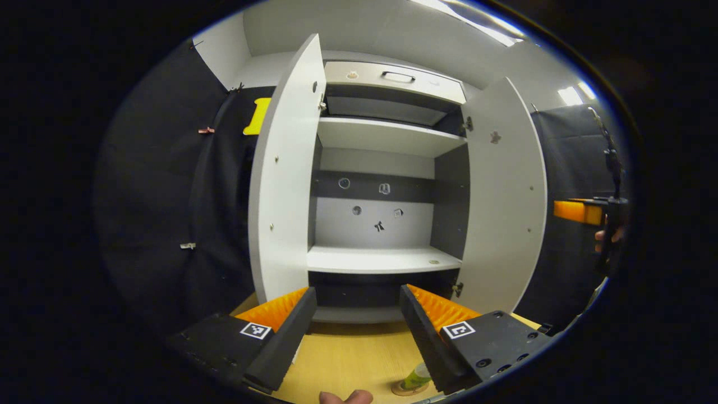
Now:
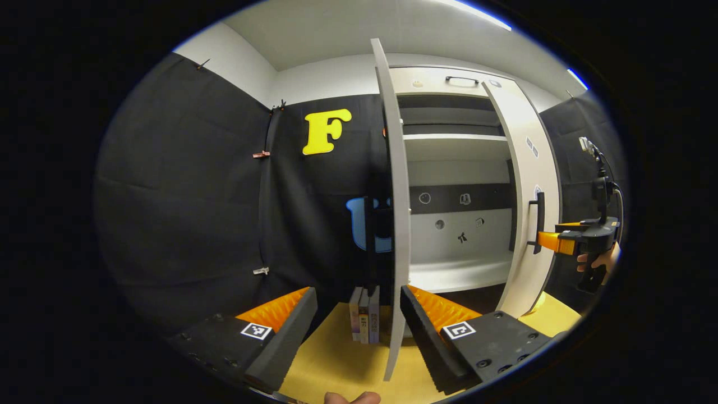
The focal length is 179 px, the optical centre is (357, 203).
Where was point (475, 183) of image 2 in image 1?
[398, 175]
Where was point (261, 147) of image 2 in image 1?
[208, 124]
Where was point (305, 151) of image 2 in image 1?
[245, 132]
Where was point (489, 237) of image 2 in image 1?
[407, 228]
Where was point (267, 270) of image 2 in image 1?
[193, 246]
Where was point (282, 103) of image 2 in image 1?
[240, 86]
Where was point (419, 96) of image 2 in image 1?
[351, 86]
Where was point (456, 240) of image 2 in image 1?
[373, 228]
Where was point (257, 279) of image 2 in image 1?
[184, 253]
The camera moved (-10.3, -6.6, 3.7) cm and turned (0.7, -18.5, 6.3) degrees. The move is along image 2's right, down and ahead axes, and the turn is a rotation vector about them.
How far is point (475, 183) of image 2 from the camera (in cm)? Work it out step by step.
In image 1: (398, 175)
Lens distortion: too large to triangulate
Depth ≈ 61.8 cm
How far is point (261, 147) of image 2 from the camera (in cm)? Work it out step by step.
In image 1: (208, 124)
Lens distortion: too large to triangulate
Depth ≈ 93.7 cm
